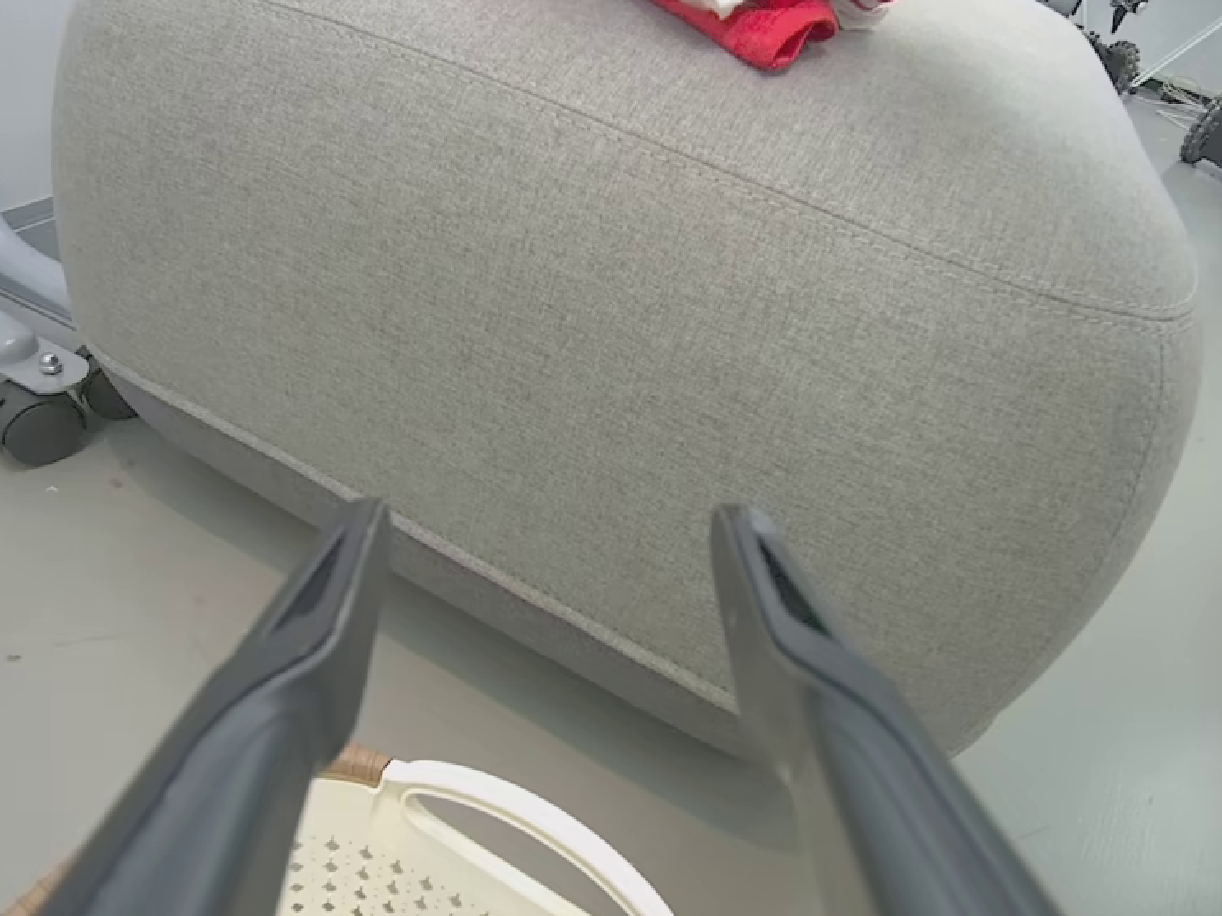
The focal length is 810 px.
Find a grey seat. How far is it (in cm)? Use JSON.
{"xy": [564, 282], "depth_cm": 30.5}
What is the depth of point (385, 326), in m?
0.348
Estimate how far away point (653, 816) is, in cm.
44.8
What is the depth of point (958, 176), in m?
0.285
